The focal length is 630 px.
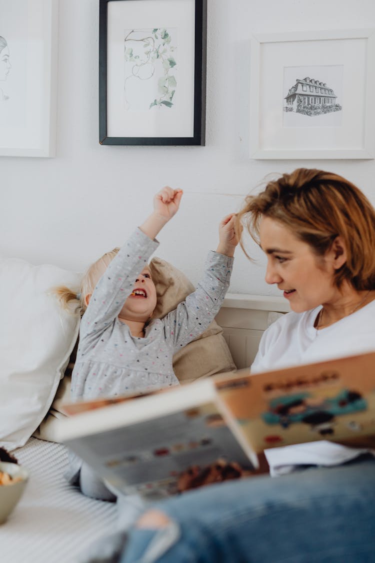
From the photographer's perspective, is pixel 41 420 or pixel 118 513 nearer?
pixel 118 513

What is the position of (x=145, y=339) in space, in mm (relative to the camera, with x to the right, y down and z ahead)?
(-96, 131, 1436)

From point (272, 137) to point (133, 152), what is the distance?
392mm

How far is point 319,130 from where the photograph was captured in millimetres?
1542

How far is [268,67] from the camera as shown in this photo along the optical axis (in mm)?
1562

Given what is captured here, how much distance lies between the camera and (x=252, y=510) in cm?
69

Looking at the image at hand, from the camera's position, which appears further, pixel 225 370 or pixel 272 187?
pixel 225 370

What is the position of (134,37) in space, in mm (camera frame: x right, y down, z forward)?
(-139, -642, 1672)

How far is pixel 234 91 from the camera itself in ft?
5.36

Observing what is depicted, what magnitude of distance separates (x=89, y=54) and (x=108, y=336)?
83cm

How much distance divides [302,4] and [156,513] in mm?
1315

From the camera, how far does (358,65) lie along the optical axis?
4.92ft

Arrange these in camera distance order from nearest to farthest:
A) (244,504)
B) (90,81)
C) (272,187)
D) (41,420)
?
(244,504) → (272,187) → (41,420) → (90,81)

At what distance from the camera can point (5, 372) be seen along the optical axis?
1481 millimetres

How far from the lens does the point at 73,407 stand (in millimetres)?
782

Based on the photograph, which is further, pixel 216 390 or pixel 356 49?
pixel 356 49

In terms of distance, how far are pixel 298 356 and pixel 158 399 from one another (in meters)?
0.53

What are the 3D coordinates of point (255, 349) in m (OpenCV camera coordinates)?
(0.17, 0.17, 1.60)

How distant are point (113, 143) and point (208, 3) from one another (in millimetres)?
431

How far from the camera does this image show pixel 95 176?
1786 mm

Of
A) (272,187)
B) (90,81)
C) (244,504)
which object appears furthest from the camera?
(90,81)

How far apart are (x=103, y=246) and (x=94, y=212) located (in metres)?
0.10

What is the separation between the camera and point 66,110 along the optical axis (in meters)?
1.79
